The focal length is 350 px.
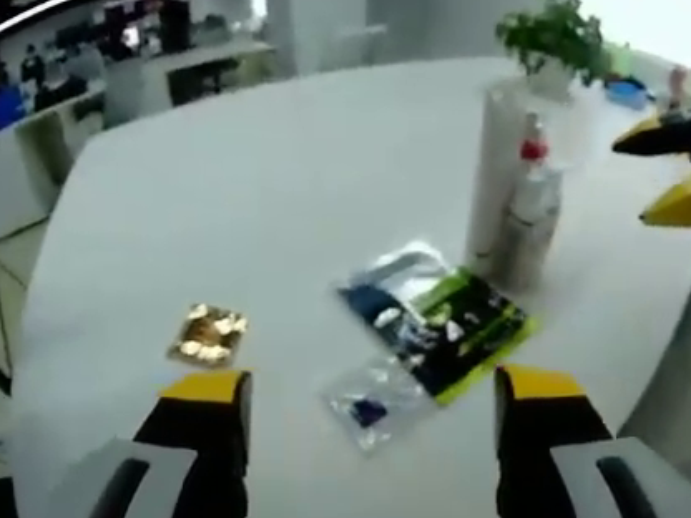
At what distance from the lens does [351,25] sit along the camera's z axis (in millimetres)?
2589

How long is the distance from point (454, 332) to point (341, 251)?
15.4cm

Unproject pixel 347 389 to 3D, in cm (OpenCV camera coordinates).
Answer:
(0.1, 10.1, 25.9)

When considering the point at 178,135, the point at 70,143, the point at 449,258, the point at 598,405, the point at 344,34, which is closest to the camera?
the point at 598,405

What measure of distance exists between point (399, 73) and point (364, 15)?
214.1 centimetres

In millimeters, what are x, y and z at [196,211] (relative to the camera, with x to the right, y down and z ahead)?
(-210, -61, 464)

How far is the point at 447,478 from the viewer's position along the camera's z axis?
7.75 inches

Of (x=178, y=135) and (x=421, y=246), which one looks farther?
(x=178, y=135)

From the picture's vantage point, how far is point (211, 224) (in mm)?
438

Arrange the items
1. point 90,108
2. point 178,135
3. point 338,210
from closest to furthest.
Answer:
point 338,210 < point 178,135 < point 90,108

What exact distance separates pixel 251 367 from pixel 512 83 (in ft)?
3.735

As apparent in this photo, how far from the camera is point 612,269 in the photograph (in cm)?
31.6

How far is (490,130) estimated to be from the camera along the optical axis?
23.3cm

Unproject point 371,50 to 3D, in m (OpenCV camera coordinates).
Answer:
(0.096, -0.850, 1.267)

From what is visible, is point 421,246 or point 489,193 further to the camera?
point 421,246

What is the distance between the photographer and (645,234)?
0.350 m

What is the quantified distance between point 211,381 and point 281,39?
3114 mm

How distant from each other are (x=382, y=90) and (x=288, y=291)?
757 mm

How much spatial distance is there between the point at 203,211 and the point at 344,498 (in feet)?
1.307

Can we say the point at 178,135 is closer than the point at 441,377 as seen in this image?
No

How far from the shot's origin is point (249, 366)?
279 millimetres

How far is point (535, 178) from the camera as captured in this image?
0.246 metres

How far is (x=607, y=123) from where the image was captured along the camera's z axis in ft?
2.233
